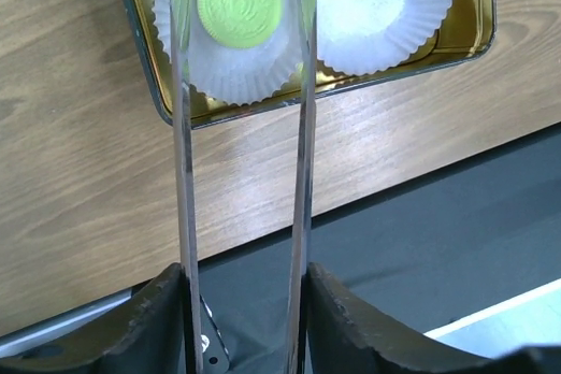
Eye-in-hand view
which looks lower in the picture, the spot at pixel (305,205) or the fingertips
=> The fingertips.
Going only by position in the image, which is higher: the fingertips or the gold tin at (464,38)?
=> The gold tin at (464,38).
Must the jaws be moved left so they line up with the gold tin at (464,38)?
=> No.
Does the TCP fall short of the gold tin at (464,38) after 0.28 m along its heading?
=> No.
